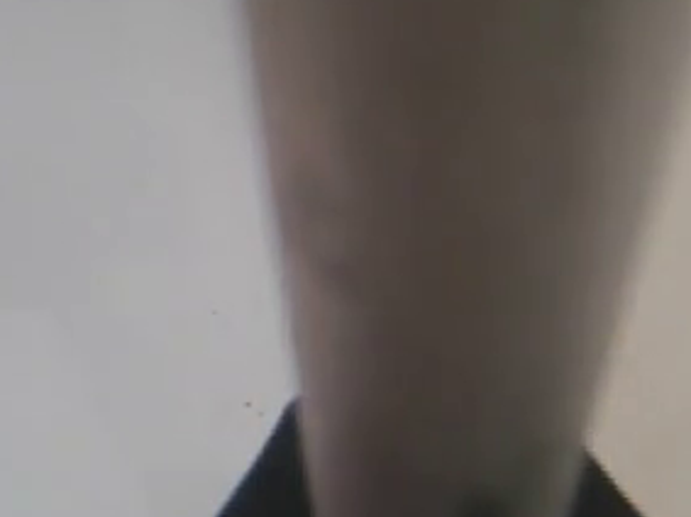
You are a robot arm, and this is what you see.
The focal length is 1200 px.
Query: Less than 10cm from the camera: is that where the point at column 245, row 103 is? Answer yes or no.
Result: no
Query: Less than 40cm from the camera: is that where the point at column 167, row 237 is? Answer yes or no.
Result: yes
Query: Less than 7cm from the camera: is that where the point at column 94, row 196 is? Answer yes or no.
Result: no
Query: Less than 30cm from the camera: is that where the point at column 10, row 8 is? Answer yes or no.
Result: yes
